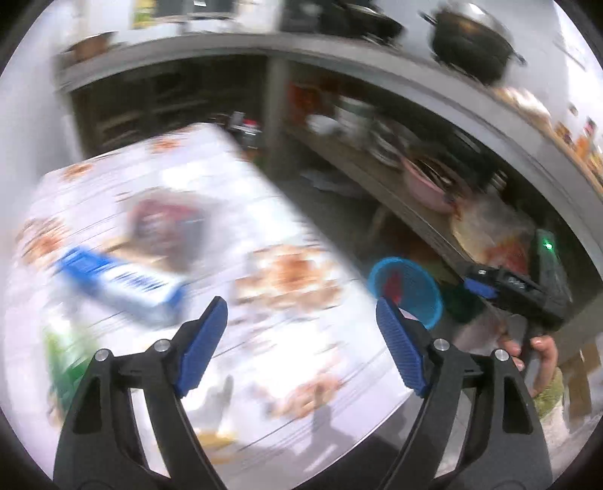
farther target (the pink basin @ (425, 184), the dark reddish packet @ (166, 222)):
the pink basin
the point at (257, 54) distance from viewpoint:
86.5 centimetres
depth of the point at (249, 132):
98.7 centimetres
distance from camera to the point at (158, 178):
39.2 centimetres
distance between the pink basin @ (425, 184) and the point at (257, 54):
100.3 centimetres
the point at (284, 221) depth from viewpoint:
35.9 centimetres
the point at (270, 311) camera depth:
25.7 centimetres
